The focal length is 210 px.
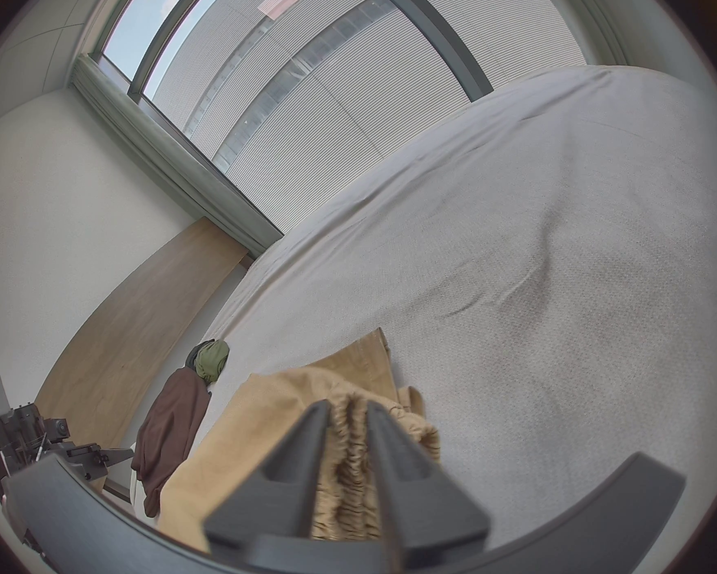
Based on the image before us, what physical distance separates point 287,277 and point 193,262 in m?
0.914

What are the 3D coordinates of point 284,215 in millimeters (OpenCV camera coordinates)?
(-458, -453, 1248)

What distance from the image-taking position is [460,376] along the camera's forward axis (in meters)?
0.107

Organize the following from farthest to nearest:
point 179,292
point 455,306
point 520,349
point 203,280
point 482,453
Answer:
point 203,280 > point 179,292 > point 455,306 > point 520,349 > point 482,453

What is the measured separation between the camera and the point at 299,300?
34.2 cm

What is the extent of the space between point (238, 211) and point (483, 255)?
1344 mm

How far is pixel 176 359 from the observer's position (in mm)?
734

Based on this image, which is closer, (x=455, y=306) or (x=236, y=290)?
(x=455, y=306)

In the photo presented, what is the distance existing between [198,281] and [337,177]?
0.954 meters

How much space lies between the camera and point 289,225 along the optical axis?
4.217ft

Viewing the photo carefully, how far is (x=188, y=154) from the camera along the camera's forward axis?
894 millimetres

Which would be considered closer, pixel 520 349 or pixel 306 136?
pixel 520 349

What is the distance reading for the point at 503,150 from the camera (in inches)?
9.38

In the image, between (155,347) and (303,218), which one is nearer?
(155,347)

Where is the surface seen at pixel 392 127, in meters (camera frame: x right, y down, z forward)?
(0.179, -0.802, 0.914)

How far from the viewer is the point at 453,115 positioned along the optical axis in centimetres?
67.9

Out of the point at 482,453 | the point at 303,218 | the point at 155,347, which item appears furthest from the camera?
the point at 303,218

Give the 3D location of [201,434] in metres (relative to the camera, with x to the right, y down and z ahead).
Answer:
(-0.266, 0.254, 0.258)

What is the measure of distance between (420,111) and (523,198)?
1.059 meters

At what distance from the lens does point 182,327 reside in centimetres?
79.9

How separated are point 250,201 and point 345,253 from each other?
1185mm

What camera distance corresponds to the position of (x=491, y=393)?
9.0cm

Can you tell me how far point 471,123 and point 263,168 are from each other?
3.587ft
